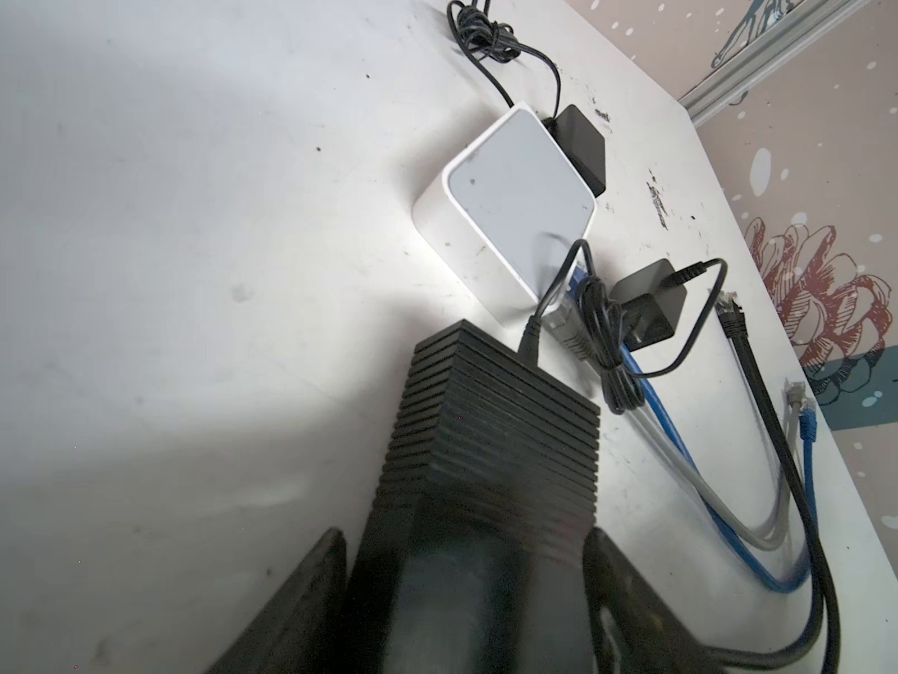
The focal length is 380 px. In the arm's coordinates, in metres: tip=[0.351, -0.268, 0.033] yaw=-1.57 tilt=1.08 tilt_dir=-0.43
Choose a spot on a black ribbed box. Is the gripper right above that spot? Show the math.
Black ribbed box: pixel (467, 588)
Where the gripper would land: (460, 547)
Gap right in the picture ≈ -0.001 m
Gap up in the picture ≈ -0.008 m
Picture right, in the arm's axes = (cos(yaw), sin(yaw)) = (cos(-1.57), sin(-1.57)) = (0.001, -1.000)
Picture up, in the arm's axes = (-sin(yaw), cos(yaw)) = (1.000, 0.001)
Move = gap right · picture right + gap up · picture up = -0.001 · (0.001, -1.000) + (-0.008) · (1.000, 0.001) = (-0.008, 0.001) m
Target = tip + move = (0.351, -0.268) + (-0.008, 0.001) = (0.343, -0.267) m
Distance to move = √((-0.008)² + 0.001²) = 0.008 m
Lined up (within 0.02 m)? 0.008 < 0.02, so yes
